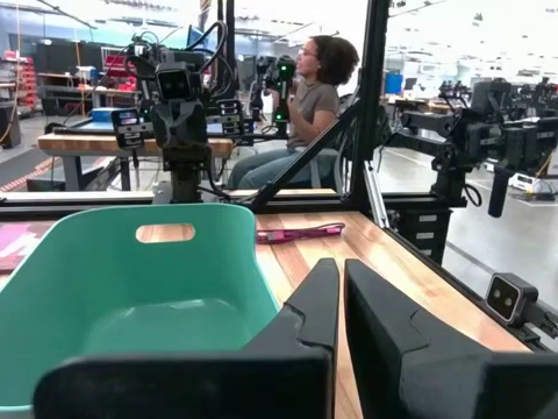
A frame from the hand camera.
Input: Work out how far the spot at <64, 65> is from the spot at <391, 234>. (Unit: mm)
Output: 5386 millimetres
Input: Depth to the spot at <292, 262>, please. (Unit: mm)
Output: 573 millimetres
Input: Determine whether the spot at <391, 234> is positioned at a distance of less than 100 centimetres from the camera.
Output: yep
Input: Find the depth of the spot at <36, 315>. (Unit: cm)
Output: 30.0 centimetres
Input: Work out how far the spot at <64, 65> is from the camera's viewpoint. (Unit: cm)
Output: 489.0 centimetres
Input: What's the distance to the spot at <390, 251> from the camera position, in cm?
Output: 61.5 centimetres
